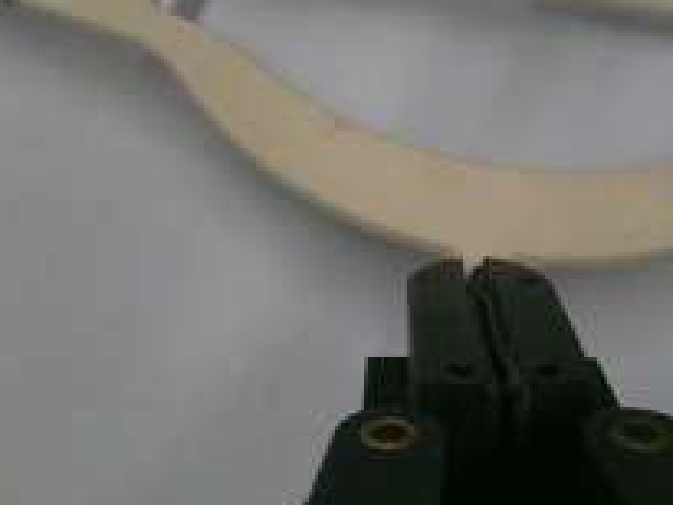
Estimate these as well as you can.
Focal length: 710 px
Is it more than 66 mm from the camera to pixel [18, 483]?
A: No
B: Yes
B: Yes
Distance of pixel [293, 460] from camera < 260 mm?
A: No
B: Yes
B: Yes
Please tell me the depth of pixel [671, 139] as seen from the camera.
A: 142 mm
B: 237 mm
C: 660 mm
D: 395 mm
A: 142 mm
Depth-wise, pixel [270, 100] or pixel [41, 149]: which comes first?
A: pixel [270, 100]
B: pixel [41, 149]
A: pixel [270, 100]
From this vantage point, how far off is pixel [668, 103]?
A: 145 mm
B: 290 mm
A: 145 mm
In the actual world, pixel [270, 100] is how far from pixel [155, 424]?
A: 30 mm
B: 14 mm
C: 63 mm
C: 63 mm
